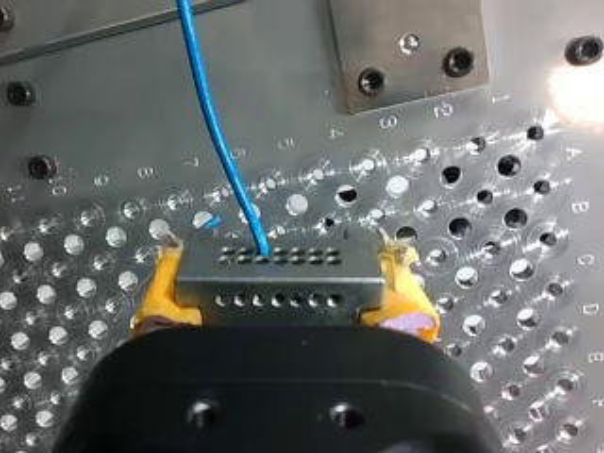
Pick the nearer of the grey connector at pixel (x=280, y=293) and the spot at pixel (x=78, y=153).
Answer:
The grey connector at pixel (x=280, y=293)
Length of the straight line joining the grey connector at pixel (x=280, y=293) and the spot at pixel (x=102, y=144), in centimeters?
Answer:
Around 14.6cm
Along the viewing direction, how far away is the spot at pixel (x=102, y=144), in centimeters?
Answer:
Around 23.3cm
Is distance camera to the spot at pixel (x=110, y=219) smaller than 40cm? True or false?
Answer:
True
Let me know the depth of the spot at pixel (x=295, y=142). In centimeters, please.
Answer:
Around 22.3cm
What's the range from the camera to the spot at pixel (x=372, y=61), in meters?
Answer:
Around 0.208m
